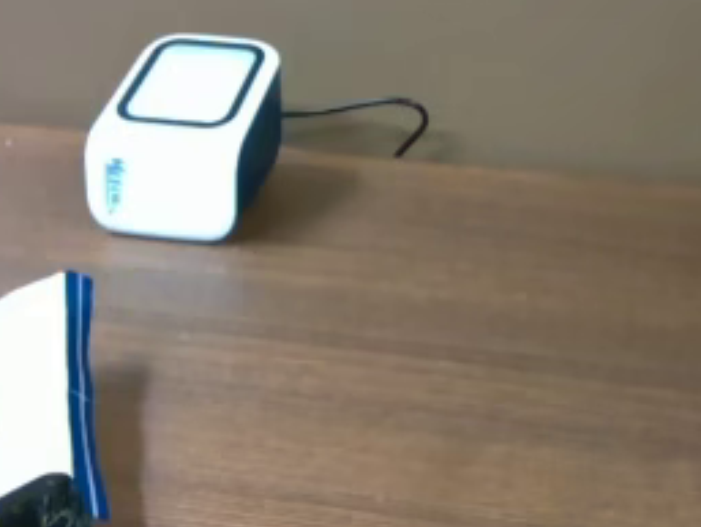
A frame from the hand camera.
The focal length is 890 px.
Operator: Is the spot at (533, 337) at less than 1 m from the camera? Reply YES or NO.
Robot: YES.
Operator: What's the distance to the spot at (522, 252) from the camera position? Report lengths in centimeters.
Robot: 51.3 cm.
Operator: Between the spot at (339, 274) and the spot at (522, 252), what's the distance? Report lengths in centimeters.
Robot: 10.7 cm.
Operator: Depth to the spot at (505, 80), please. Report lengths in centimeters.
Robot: 60.0 cm.
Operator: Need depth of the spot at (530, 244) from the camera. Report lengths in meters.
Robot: 0.522 m.
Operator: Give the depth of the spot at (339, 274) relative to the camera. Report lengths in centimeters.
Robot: 49.9 cm.
